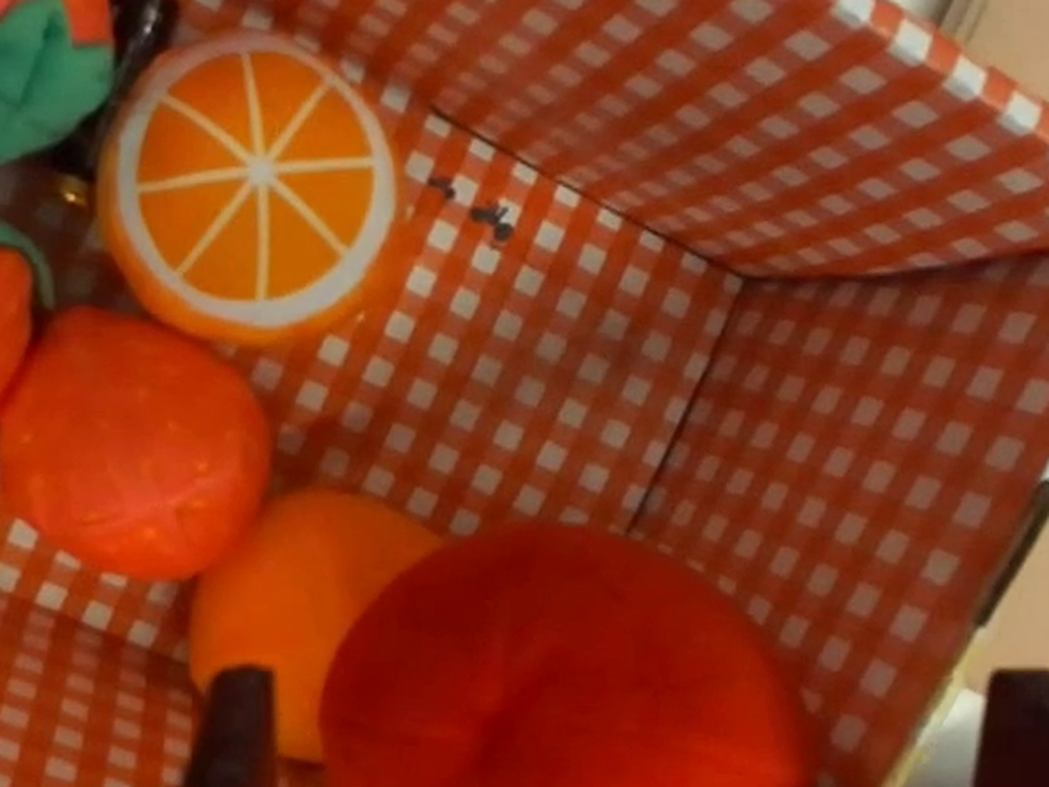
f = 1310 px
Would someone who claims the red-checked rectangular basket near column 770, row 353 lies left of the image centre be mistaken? Yes
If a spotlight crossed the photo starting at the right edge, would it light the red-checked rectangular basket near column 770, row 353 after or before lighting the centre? Before
